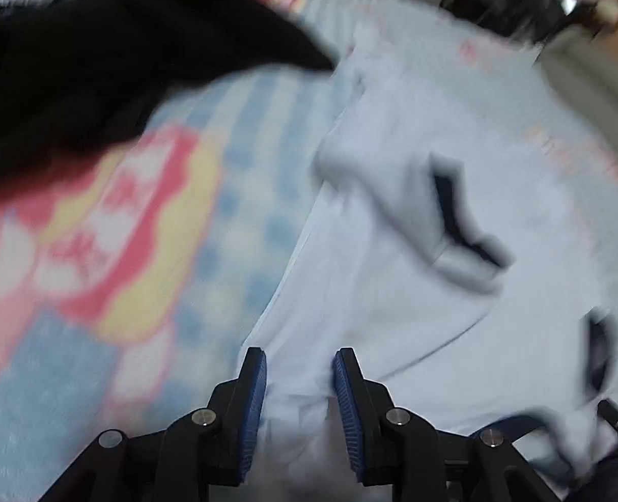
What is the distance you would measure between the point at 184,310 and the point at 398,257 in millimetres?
111

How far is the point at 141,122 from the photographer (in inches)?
5.87

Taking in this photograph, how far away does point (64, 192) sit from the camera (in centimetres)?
10.8

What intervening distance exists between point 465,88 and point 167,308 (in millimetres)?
680

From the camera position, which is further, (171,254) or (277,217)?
(277,217)

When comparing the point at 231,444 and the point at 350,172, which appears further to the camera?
the point at 350,172

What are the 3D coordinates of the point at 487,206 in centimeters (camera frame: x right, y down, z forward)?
(16.6, -4.4, 25.7)

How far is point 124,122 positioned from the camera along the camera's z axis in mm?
138

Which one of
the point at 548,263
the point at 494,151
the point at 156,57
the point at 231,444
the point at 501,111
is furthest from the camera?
the point at 501,111

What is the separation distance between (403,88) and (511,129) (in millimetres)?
365

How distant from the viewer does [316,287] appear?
0.447 ft

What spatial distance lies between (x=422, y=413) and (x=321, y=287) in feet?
0.250

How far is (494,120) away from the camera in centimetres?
50.8

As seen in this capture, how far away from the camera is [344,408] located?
0.311 feet

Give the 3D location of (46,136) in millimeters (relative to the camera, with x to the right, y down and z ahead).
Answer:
(-110, -52, 92)

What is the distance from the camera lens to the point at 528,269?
23.0 centimetres

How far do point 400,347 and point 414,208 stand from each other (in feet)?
0.257

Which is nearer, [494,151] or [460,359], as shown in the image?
[460,359]

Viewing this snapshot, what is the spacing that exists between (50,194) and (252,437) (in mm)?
132

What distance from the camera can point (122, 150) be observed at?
13.5 centimetres

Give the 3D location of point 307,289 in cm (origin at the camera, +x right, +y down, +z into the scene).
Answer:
(-0.1, 1.6, 13.4)

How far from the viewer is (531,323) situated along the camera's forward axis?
7.62 inches

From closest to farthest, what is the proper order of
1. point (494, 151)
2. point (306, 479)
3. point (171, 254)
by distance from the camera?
1. point (306, 479)
2. point (171, 254)
3. point (494, 151)
